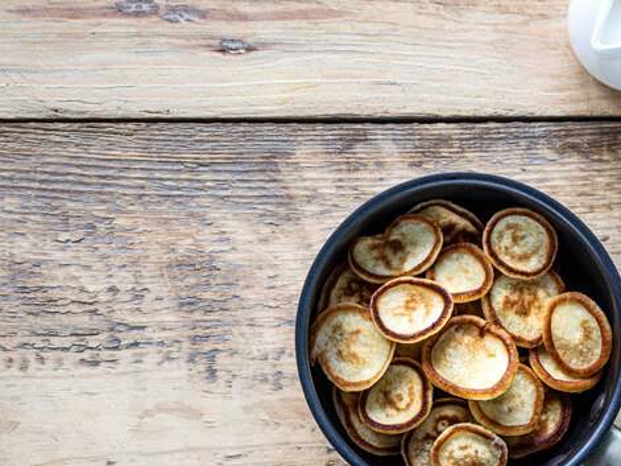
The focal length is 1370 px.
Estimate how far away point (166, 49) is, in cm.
67.7
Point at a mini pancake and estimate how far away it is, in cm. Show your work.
Location: (397, 250)
Edges: (351, 267), (441, 233)
Size in the image = √((441 - 351)² + (267 - 233)²) = 96 px
True size ≈ 4.4 cm
Distance = focal length × true size / size in the image = 1370 × 4.4 / 96 = 62.8 cm
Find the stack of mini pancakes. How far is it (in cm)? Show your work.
Location: (458, 343)
Edges: (318, 317), (600, 370)
Size in the image = √((600 - 318)² + (370 - 317)²) = 287 px
True size ≈ 13.0 cm
Distance = focal length × true size / size in the image = 1370 × 13.0 / 287 = 62.1 cm
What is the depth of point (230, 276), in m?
0.674
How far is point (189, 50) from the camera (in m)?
0.677
